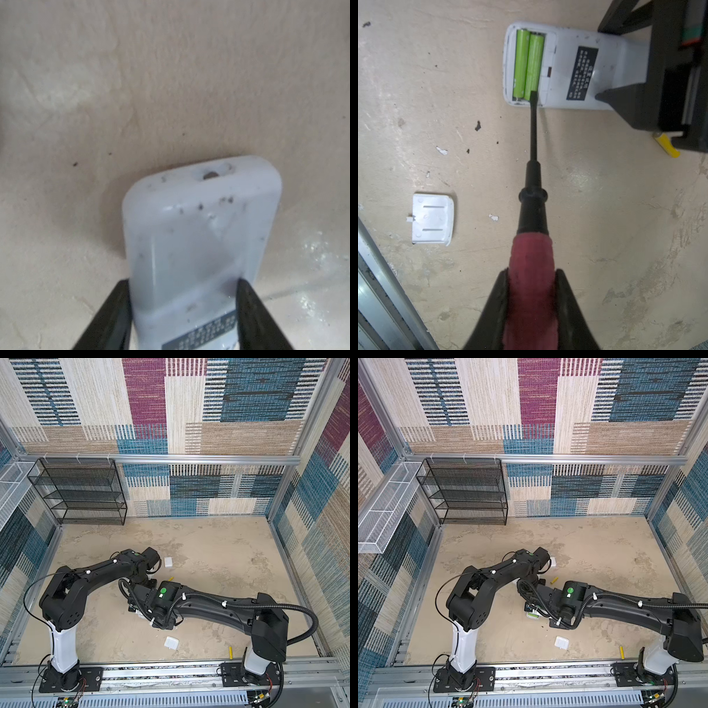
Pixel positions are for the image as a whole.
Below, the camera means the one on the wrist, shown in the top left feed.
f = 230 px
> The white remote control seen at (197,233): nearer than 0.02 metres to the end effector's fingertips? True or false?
False
